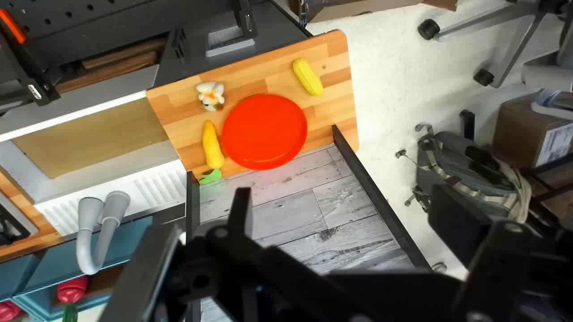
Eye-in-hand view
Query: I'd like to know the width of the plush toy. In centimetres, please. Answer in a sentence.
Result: It measures about 4.8 cm.
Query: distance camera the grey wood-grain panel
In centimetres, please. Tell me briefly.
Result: Looks like 61.7 cm.
